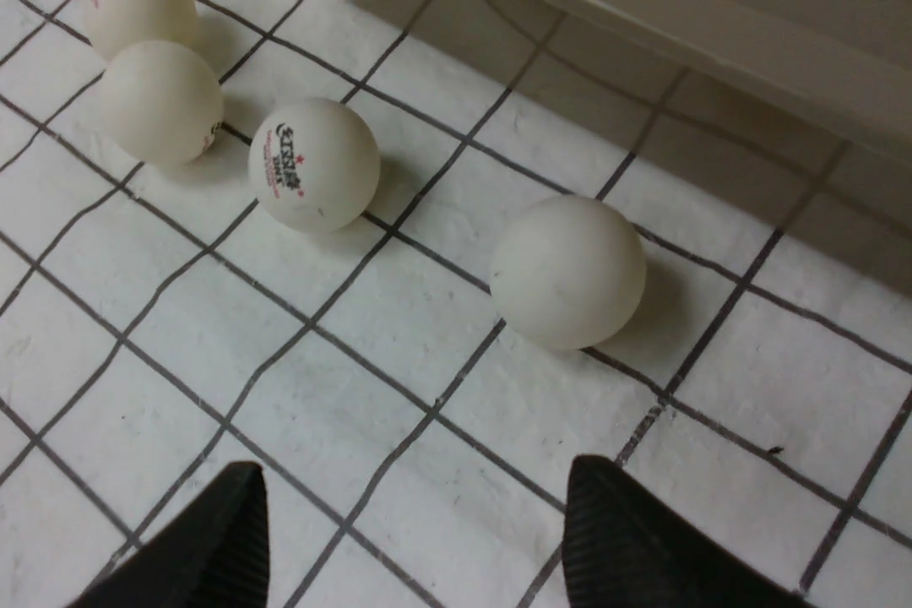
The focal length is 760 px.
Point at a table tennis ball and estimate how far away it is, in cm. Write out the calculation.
Pixel: (568, 260)
Edge pixels: (491, 272), (645, 272)
Size in pixels = 645 - 491 = 154 px
Real size ~ 3.8 cm
Depth = focal length * real size / size in pixels = 760 * 3.8 / 154 = 18.8 cm
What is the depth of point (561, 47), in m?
0.245
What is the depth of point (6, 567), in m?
0.218
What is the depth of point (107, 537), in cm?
21.6
